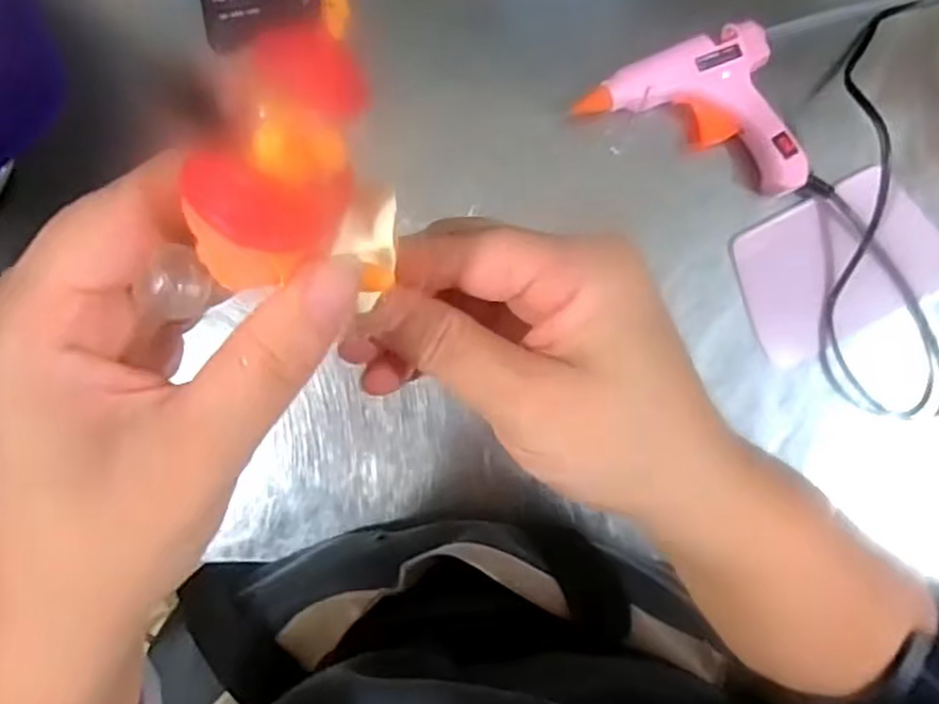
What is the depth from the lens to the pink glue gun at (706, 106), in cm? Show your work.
Edge pixels: (571, 114), (777, 114)
True size parallel to the image plane ≈ 12.5 cm
Apparent size = 777 - 571 = 206 px
Focal length ≈ 760 px
Depth = focal length * true size / apparent size = 760 * 12.5 / 206 = 46.1 cm
